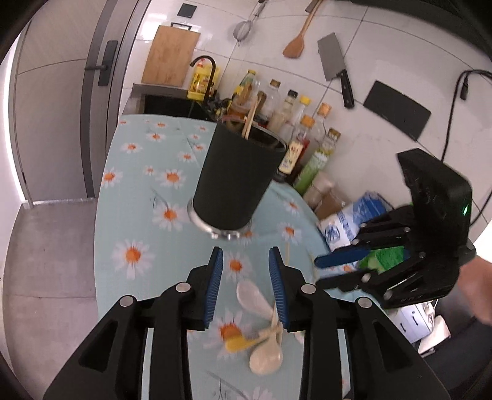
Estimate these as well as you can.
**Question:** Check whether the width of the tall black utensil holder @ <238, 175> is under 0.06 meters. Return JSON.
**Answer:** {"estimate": false}

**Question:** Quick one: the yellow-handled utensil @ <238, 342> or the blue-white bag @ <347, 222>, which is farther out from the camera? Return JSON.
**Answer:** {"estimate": "blue-white bag"}

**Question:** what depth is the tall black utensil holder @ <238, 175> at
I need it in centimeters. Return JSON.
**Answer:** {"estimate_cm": 24.1}

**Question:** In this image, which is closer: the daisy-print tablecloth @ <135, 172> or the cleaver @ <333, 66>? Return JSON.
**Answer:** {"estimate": "daisy-print tablecloth"}

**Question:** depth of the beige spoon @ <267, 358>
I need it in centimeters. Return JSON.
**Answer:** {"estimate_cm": 16.8}

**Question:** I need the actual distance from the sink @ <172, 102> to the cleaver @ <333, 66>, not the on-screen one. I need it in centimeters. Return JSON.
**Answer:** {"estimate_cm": 86.8}

